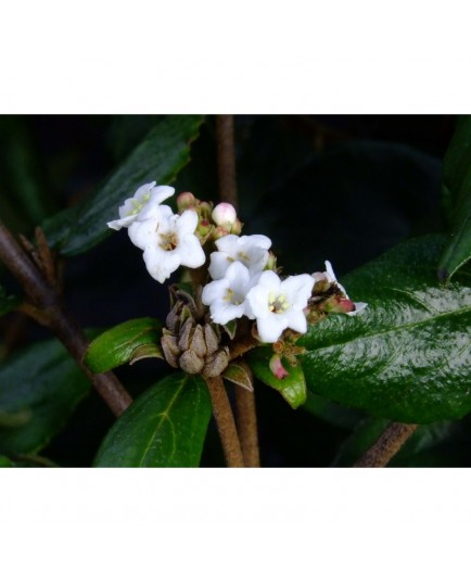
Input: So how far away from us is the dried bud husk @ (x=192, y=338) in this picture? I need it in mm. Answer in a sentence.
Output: The estimated depth of the dried bud husk @ (x=192, y=338) from the camera is 279 millimetres.
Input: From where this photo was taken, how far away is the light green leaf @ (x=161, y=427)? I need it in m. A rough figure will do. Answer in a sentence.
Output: From where the picture was taken, the light green leaf @ (x=161, y=427) is about 0.29 metres away.
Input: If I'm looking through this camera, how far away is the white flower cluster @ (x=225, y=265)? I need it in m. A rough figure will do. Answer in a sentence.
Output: The estimated depth of the white flower cluster @ (x=225, y=265) from the camera is 0.28 metres.
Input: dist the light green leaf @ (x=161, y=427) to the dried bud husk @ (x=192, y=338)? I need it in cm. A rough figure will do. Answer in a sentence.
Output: The light green leaf @ (x=161, y=427) and the dried bud husk @ (x=192, y=338) sit about 2 centimetres from each other.
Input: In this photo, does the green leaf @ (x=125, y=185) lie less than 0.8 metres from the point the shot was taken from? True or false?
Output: True
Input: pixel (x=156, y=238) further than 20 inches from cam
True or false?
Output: False
